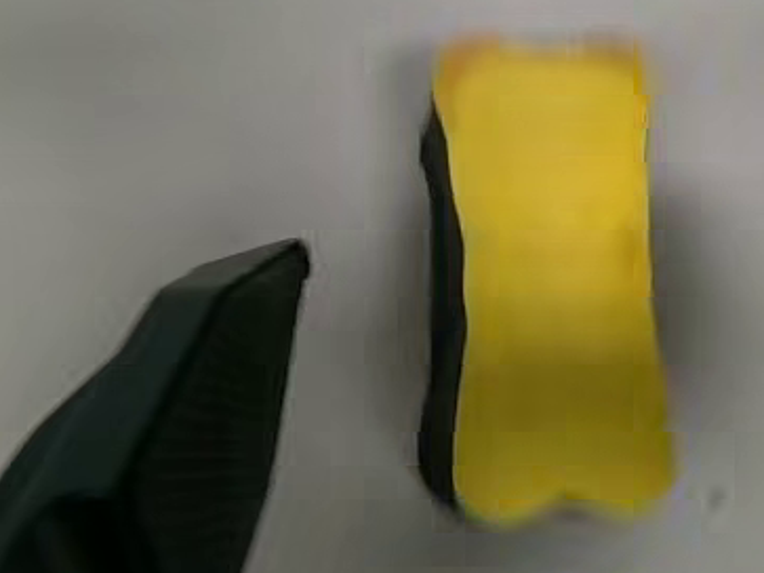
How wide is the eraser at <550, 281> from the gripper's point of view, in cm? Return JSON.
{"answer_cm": 3.7}
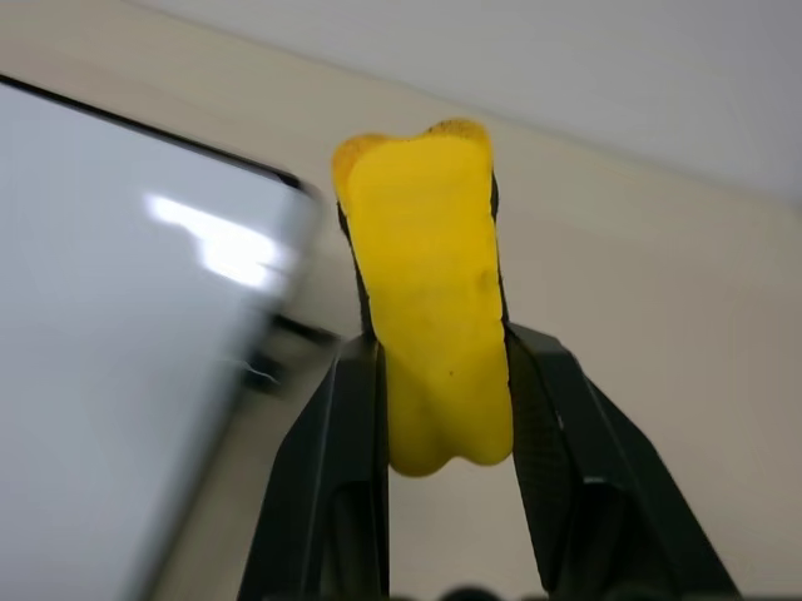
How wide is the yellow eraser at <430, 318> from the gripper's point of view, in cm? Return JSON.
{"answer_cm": 2.5}
